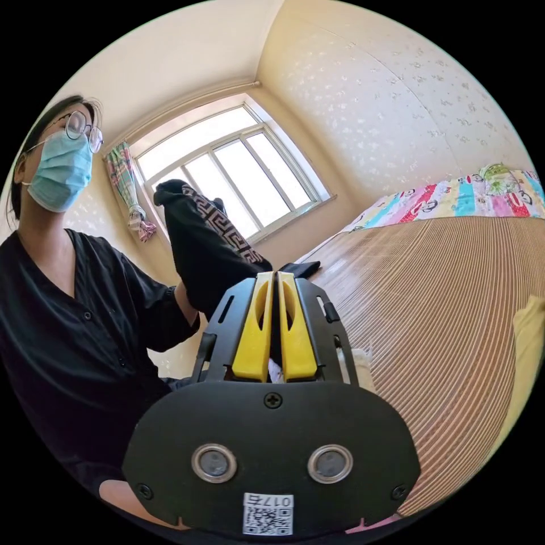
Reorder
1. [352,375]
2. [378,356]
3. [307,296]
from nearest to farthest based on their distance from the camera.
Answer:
[352,375] → [307,296] → [378,356]

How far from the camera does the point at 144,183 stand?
1540mm

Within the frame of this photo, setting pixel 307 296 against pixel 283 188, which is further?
pixel 283 188

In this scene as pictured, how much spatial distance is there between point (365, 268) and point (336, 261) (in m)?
0.272

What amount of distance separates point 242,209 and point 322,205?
1082 mm

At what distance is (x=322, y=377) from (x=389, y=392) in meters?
0.328

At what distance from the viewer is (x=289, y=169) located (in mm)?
2088

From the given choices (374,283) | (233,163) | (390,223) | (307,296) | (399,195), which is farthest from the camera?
(233,163)

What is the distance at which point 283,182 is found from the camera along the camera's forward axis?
6.865 ft

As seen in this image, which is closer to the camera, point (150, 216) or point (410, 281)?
point (410, 281)

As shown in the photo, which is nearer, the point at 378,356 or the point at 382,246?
the point at 378,356

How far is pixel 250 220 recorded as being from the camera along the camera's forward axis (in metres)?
2.013

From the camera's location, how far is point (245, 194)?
1.960 meters

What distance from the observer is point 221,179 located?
6.123ft

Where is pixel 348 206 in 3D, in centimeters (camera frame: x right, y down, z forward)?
(114.4, -104.6, 203.3)

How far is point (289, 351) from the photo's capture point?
67 mm

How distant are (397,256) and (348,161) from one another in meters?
1.891

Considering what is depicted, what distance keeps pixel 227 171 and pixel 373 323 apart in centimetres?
234.9

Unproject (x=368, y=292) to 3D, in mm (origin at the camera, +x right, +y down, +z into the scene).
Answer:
(364, 52, 526)

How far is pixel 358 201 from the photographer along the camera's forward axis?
1.966 meters

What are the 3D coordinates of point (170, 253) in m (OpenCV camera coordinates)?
(-1.153, -0.282, 1.610)

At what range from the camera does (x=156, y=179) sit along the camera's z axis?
62.81 inches

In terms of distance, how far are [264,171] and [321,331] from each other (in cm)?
245.4
